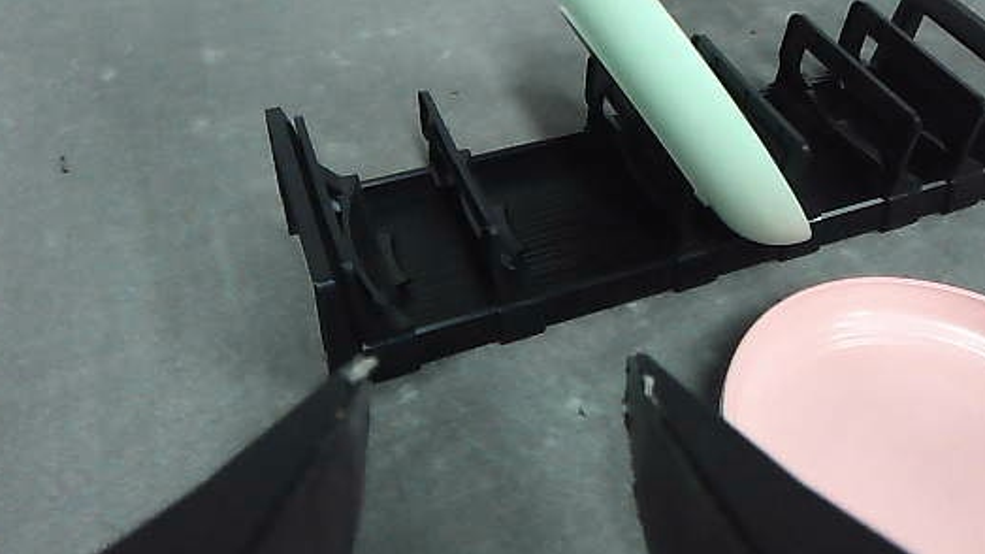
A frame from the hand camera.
Give me the fingertip distance to the divider. Tell me briefly.
Something like 348mm.
